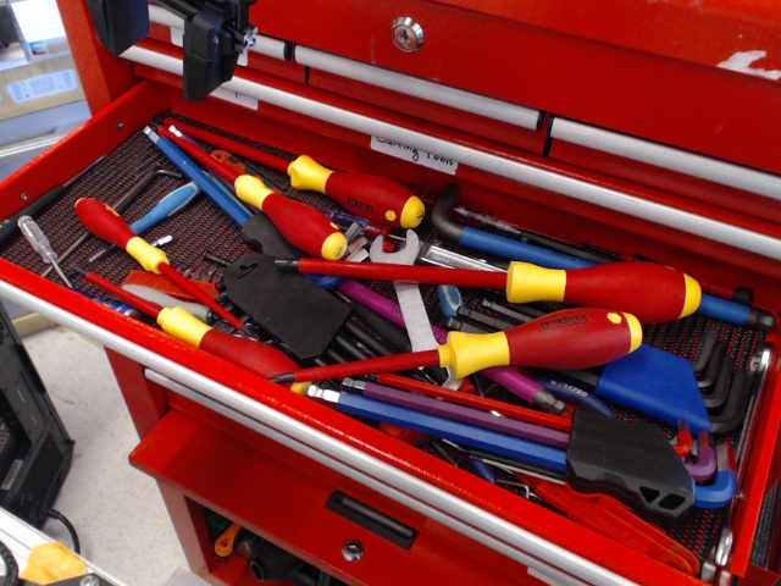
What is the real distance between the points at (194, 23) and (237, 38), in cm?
1.9
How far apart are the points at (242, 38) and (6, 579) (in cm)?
23.6
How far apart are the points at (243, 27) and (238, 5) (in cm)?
1.1
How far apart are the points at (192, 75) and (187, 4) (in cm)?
3.2
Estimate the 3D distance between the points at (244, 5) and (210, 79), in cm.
4.7
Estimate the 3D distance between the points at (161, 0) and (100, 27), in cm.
4.3
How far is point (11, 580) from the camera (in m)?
0.26
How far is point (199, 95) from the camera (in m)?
0.36
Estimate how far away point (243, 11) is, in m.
0.32
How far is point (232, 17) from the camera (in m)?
0.34
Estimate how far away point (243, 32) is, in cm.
33.2
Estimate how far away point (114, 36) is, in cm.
37.0
